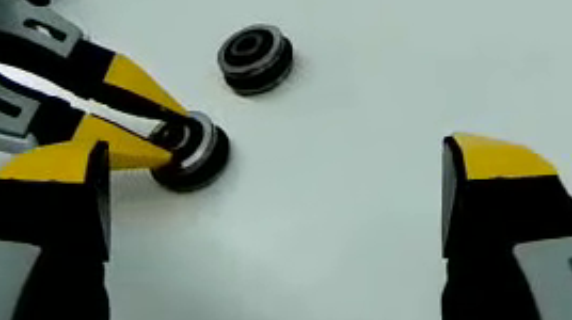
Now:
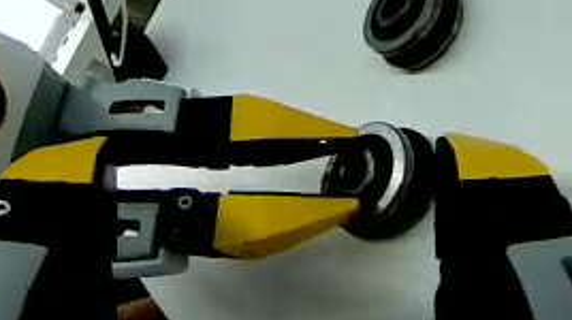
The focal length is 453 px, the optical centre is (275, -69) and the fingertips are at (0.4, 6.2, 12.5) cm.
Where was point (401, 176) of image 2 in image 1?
[202, 152]
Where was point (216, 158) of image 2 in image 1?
[83, 89]
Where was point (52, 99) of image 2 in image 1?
out of view
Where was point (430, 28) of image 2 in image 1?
[262, 71]
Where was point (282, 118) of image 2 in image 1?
[142, 82]
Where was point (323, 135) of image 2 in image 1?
[164, 104]
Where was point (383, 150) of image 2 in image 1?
[197, 131]
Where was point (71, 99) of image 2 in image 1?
out of view
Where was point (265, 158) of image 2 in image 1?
[117, 104]
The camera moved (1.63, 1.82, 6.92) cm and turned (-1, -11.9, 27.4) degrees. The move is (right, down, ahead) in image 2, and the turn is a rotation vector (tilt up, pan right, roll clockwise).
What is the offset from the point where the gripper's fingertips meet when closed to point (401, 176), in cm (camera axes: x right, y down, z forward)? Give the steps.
Match in image 1: (202, 152)
Lens distortion: large, but it mostly cancels out here
Without the rotation = (202, 152) rotated by (1, 11.9, -27.4) degrees = (402, 132)
Parallax in y = 132 - 176 = -44 px
Pixels from centre = 132 - (-69) = 201 px
Depth = (focal length × move down - pixels from centre × move ahead) / parallax = (453 × 1.82 - 201 × 6.92) / (-44) = (824.46 - 1390.92) / (-44) = -566.46 / (-44) = 12.9 cm
Right of the camera ≈ 4.1 cm
Down from the camera ≈ 8.0 cm
From the fingertips = (right, down, depth) - fingertips = (4.1, 8.0, 12.9) - (0.4, 6.2, 12.5) = (3.7, 1.8, 0.4) cm
Between the fingers? no
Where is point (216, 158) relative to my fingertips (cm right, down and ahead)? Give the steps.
Match in image 1: (83, 89)
Lens distortion: too large to triangulate
Depth by eye ≈ 15.5 cm
Right of the camera ≈ -2.2 cm
Down from the camera ≈ 8.6 cm
From the fingertips = (right, down, depth) - fingertips = (-2.2, 8.6, 15.5) - (0.4, 6.2, 12.5) = (-2.6, 2.4, 3.0) cm
Between the fingers? no
